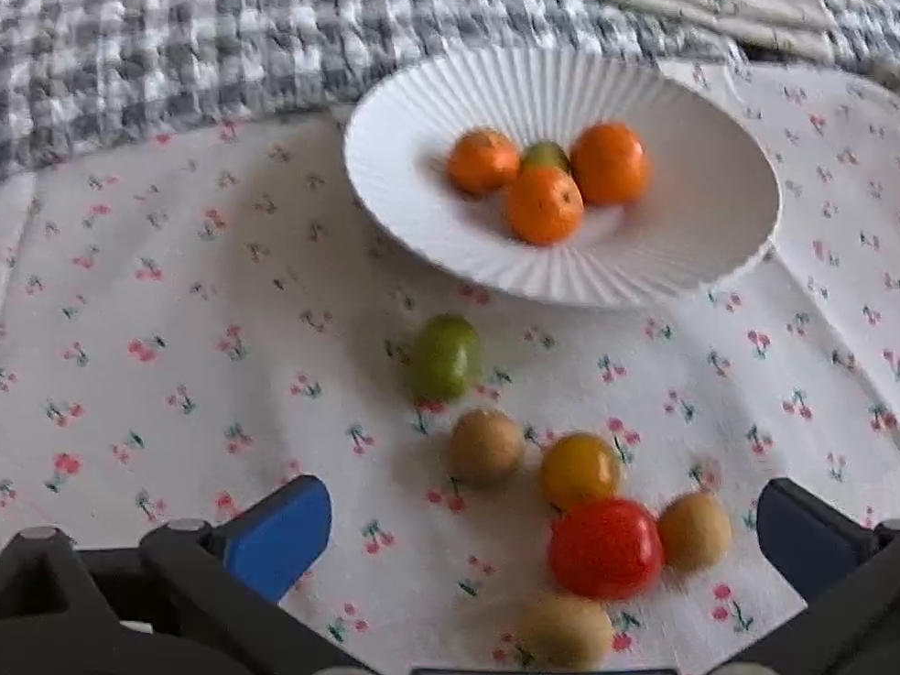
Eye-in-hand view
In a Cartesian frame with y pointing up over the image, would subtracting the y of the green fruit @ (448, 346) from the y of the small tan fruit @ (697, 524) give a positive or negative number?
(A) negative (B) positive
(A)
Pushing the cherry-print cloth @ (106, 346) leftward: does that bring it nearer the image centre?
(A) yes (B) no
(B)
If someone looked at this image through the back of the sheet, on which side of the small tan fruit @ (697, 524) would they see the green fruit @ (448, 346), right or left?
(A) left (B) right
(B)
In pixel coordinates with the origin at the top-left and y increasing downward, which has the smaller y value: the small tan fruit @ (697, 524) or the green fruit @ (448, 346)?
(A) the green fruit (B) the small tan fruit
(A)
